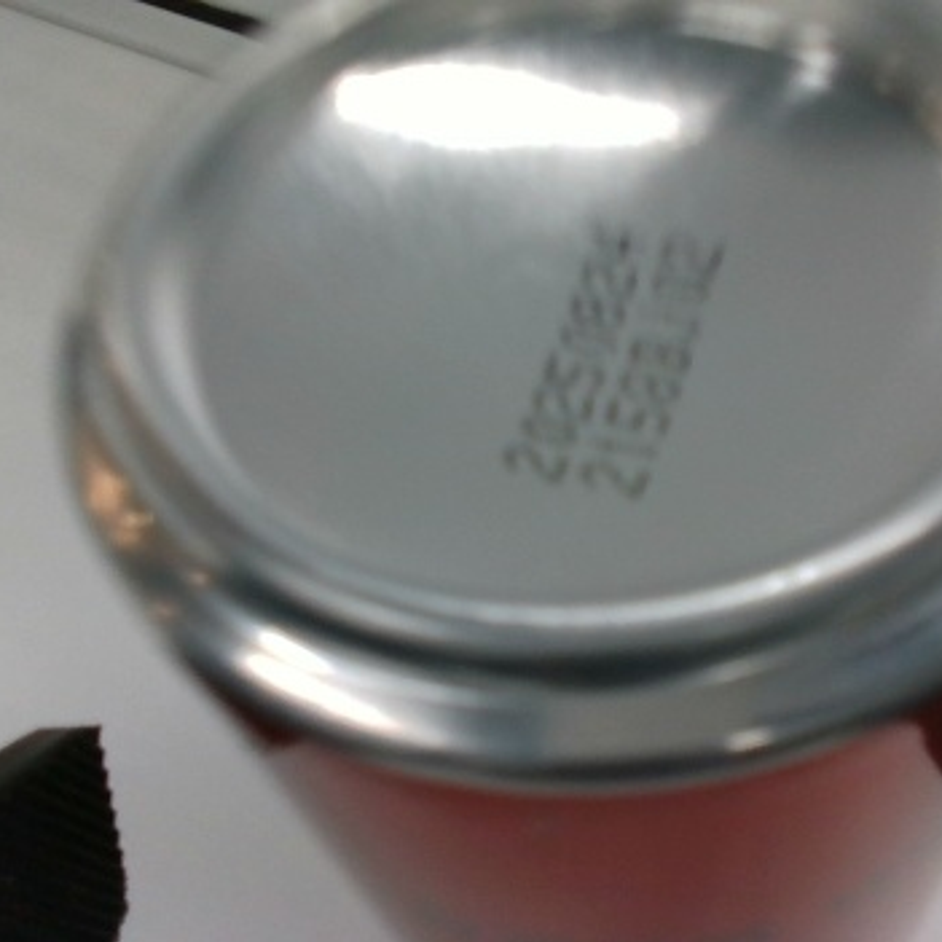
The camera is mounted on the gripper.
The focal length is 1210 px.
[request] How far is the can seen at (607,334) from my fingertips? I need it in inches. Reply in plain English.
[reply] The can seen at (607,334) sits 6.1 in from the gripper's fingertips.
